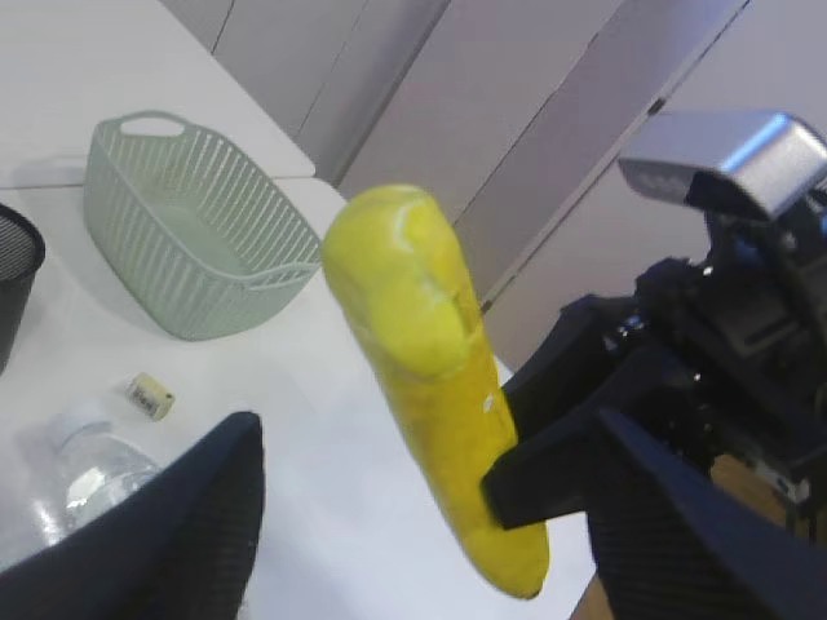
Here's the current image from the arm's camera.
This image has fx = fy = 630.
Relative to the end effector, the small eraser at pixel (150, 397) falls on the left.
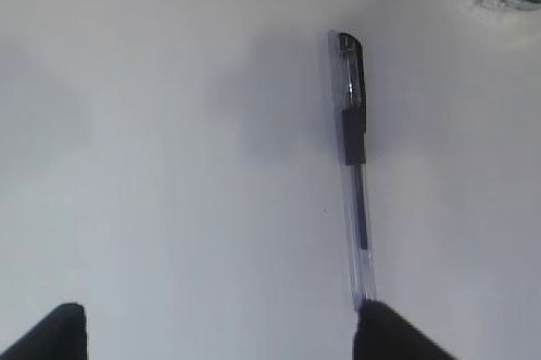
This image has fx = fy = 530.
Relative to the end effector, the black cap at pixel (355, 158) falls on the right.
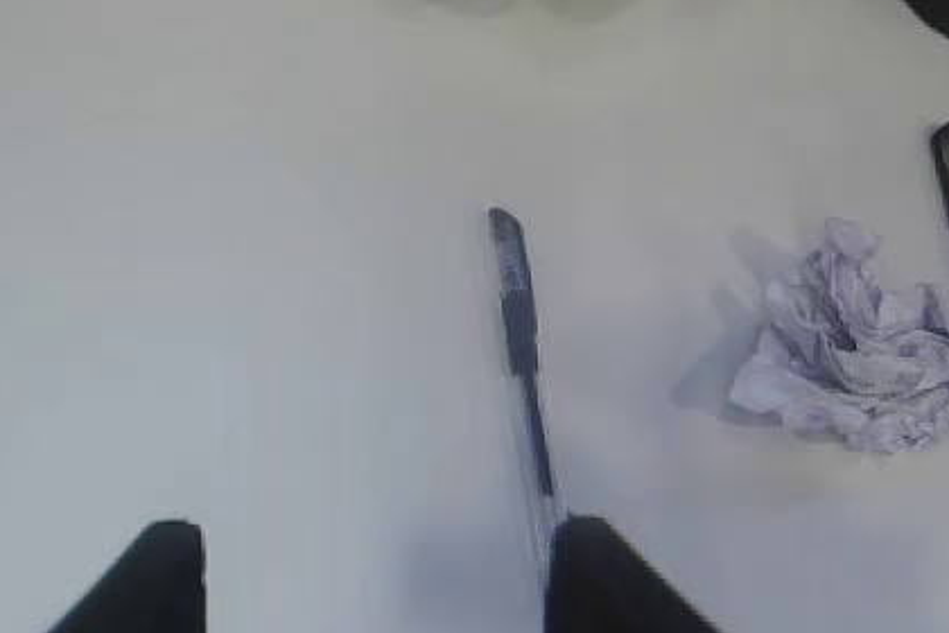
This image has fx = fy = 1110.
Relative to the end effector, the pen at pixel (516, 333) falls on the right.
